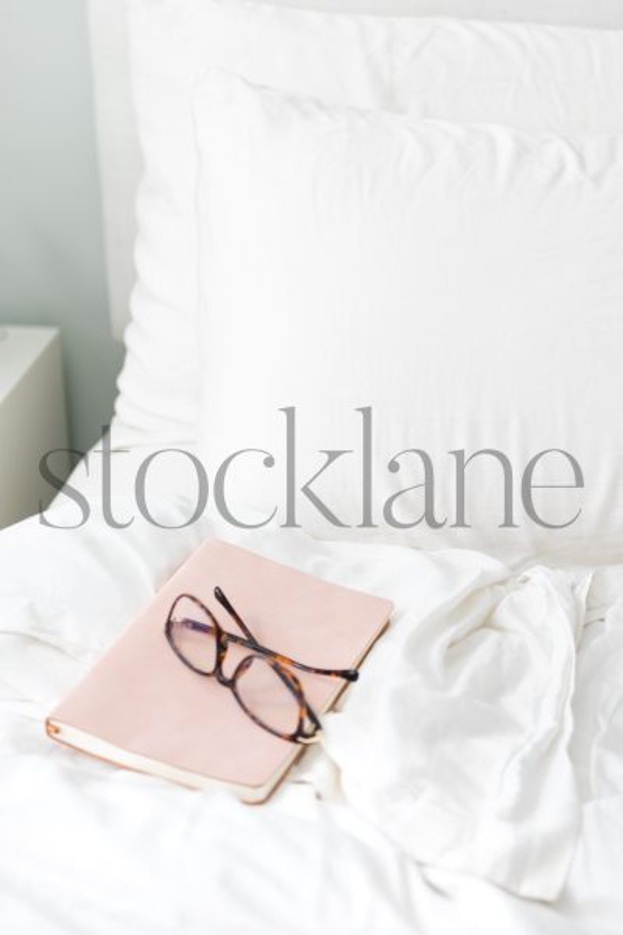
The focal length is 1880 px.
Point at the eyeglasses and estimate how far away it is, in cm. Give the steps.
Location: (253, 670)
Edges: (170, 610), (320, 725)
Size in the image = √((320 − 170)² + (725 − 610)²) = 189 px
Actual size ≈ 12.5 cm
Depth = focal length × actual size / size in the image = 1880 × 12.5 / 189 = 124.3 cm
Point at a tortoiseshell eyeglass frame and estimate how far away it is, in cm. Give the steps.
Location: (245, 664)
Edges: (172, 605), (320, 722)
Size in the image = √((320 − 172)² + (722 − 605)²) = 189 px
Actual size ≈ 12.4 cm
Depth = focal length × actual size / size in the image = 1880 × 12.4 / 189 = 123.3 cm
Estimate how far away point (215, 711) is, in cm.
122.8
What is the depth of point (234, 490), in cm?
146.3
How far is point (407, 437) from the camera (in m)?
1.425
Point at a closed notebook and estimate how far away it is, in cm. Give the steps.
Location: (206, 709)
Edges: (81, 750), (374, 597)
Size in the image = √((374 − 81)² + (750 − 597)²) = 331 px
Actual size ≈ 21.8 cm
Depth = focal length × actual size / size in the image = 1880 × 21.8 / 331 = 123.8 cm
